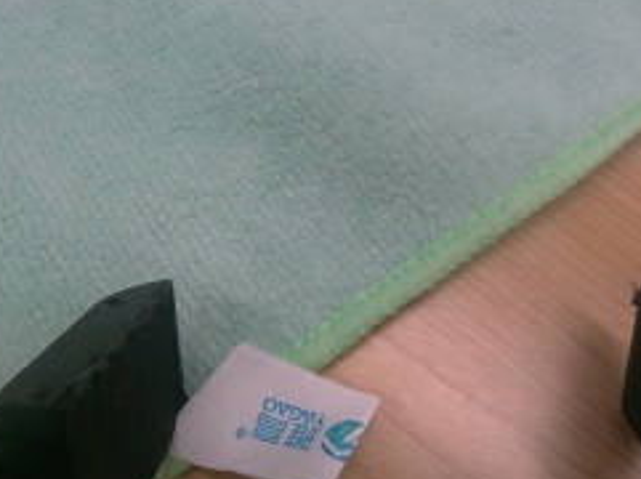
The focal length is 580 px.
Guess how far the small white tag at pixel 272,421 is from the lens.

10.0 centimeters

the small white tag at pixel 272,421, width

2.8 centimeters

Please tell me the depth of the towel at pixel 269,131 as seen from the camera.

12.2 centimeters

